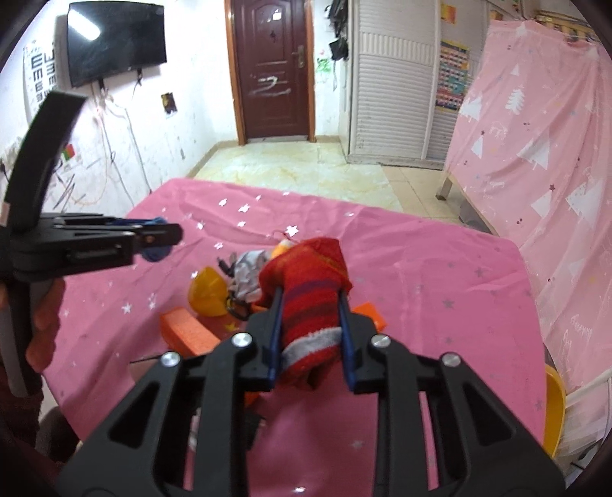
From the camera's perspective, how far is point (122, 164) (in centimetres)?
105.3

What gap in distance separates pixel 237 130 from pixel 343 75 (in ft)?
4.467

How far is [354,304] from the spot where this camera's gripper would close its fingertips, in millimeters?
75

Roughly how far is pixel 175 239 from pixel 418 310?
0.215m

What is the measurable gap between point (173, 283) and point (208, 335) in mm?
95

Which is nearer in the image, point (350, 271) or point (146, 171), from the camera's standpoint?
point (350, 271)

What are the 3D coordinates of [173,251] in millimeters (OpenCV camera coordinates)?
(-159, 12, 241)

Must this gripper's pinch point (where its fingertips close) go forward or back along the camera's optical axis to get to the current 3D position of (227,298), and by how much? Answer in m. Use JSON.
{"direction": "forward", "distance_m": 0.044}

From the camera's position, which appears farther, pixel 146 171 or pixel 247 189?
pixel 146 171

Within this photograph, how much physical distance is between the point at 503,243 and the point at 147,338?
0.423 metres

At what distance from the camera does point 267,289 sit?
4.75 inches

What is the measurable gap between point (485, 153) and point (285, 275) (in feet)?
5.022

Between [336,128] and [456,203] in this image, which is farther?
[336,128]

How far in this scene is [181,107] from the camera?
166.4 centimetres

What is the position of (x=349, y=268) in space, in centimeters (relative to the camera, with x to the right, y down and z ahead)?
(3.7, 2.6, 22.3)

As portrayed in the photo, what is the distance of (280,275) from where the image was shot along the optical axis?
113 mm

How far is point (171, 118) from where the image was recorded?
1541 millimetres

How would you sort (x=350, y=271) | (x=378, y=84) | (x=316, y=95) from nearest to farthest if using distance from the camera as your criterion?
(x=350, y=271) < (x=378, y=84) < (x=316, y=95)

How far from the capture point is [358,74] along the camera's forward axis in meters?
1.538

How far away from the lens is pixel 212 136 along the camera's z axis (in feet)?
7.923

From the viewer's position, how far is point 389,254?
234mm

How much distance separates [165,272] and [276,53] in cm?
263.4

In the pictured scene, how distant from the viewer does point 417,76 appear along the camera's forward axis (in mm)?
1486

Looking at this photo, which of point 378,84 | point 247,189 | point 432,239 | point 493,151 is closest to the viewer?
point 432,239

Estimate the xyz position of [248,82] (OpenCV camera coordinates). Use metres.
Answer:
(-0.686, -1.757, 2.108)

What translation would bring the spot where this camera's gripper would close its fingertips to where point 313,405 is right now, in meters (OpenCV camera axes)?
(0.001, 0.075, 0.002)

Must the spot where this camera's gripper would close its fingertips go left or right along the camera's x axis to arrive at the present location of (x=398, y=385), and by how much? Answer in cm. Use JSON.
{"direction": "right", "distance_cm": 2.4}
